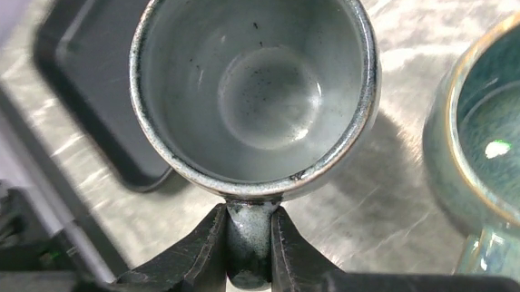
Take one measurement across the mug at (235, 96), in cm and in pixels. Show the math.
Real size ~ 7.9 cm
Opposite edges: (136, 32), (339, 164)
Size in the image = sqrt((339 - 136)**2 + (164 - 32)**2) = 242 px
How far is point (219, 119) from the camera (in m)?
0.142
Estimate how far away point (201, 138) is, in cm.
13.3
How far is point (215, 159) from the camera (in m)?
0.130
